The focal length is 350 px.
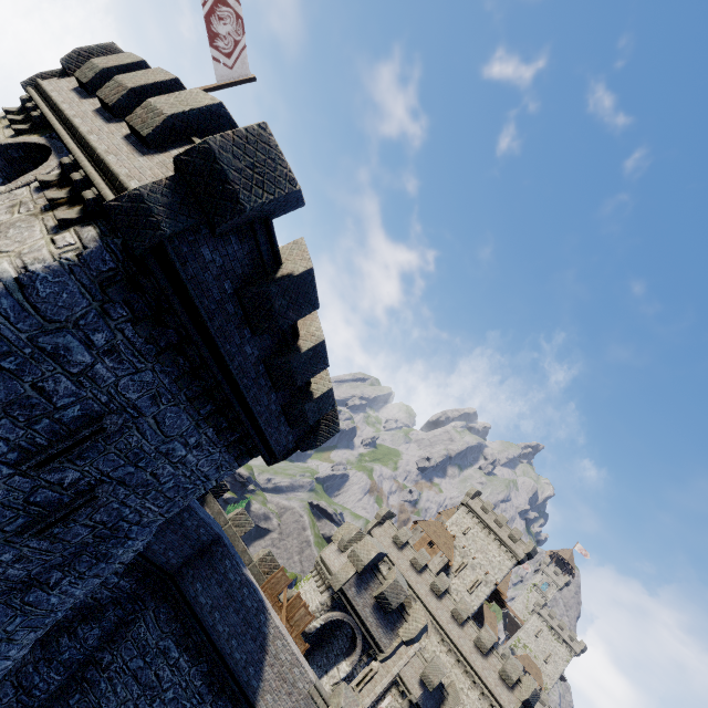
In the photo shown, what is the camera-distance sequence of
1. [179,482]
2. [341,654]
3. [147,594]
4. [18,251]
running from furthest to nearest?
[341,654] > [147,594] > [179,482] > [18,251]

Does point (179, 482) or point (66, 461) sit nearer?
point (66, 461)

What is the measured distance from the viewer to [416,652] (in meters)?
32.0

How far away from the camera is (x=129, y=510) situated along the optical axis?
35.8ft

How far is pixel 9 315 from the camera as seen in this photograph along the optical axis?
19.5ft

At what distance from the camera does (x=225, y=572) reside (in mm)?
17141

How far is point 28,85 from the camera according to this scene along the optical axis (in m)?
11.0

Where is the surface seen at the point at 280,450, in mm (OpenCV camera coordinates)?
(-2835, 3730, 13641)

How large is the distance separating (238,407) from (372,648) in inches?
820

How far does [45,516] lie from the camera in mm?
8938

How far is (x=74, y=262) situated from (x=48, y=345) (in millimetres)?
1729

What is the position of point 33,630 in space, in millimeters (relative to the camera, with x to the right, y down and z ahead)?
(-9400, 8101, 10391)

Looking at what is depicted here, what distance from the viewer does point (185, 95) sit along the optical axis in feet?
25.8

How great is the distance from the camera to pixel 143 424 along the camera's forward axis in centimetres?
917

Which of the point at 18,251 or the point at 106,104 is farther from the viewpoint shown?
the point at 106,104

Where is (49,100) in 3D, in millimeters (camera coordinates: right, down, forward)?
(-8461, -7049, 9828)

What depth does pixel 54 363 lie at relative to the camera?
22.5 feet

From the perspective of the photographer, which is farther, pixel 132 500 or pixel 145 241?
pixel 132 500

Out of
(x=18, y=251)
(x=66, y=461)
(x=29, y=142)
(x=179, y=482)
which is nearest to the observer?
(x=18, y=251)

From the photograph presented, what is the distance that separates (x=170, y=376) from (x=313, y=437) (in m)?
6.76

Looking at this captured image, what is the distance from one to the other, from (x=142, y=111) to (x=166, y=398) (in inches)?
259

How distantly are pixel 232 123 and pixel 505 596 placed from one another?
197 feet

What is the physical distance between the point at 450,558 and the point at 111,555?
48543mm
